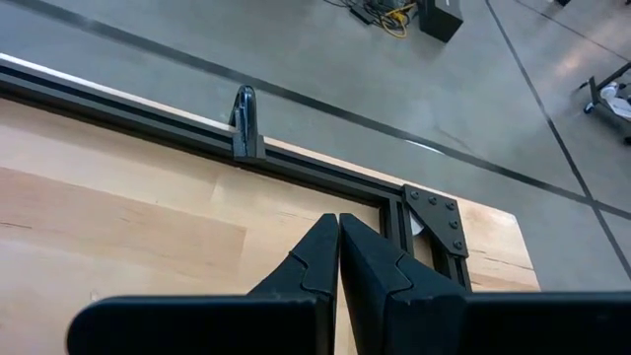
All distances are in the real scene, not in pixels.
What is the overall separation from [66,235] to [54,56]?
1.522 meters

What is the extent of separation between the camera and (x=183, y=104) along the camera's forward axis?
1405 mm

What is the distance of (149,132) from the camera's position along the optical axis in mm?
253

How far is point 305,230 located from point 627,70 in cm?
439.2

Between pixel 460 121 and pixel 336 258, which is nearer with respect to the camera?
pixel 336 258

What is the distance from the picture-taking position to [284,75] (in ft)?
5.765

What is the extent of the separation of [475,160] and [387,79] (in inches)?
29.74

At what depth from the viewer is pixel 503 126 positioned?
2.322m

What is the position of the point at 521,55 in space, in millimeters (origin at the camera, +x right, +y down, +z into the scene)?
(2101, -1211, 3213)

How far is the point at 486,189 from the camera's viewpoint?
1.838 meters

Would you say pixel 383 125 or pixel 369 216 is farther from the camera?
pixel 383 125

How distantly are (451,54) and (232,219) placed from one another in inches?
114.63

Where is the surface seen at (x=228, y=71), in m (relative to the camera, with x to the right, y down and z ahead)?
(-0.432, -0.527, 1.622)

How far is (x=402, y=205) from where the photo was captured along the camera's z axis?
0.294 m

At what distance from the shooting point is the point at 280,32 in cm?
197.4

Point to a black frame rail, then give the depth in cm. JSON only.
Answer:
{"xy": [295, 162], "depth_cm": 28.2}

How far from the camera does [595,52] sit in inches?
159.73

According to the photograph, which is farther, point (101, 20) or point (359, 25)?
point (359, 25)
